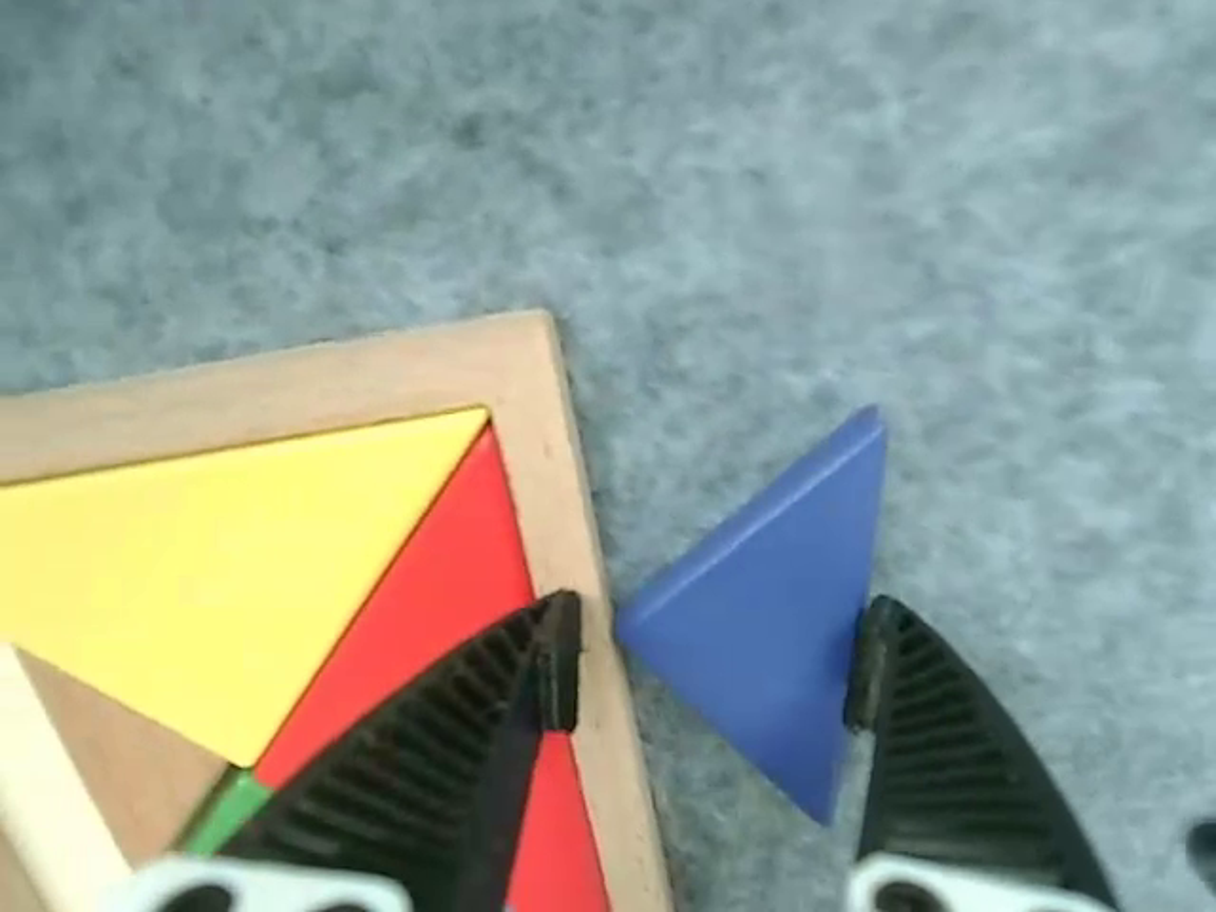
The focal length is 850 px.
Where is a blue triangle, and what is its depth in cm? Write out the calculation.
Position in the image: (772, 608)
Edges: (644, 585), (859, 616)
Span in the image = √((859 − 644)² + (616 − 585)²) = 217 px
Real span ≈ 2.9 cm
Distance from the camera = focal length × real span ÷ span in the image = 850 × 2.9 ÷ 217 = 11.4 cm
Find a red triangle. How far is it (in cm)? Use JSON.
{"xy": [436, 608], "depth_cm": 11.7}
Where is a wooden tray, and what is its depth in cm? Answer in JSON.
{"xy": [569, 436], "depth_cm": 10.9}
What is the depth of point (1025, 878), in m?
0.075
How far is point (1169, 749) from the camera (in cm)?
13.2
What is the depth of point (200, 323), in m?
0.114
